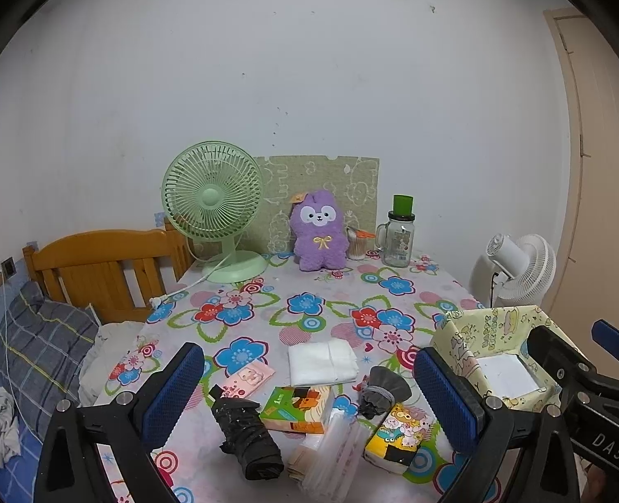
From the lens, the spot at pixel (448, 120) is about 65cm away.
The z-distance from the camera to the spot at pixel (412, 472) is 17cm.
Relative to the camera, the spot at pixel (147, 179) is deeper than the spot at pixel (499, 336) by 36cm.
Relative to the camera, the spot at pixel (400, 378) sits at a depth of 25cm.
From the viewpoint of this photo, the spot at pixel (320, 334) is 40cm away.
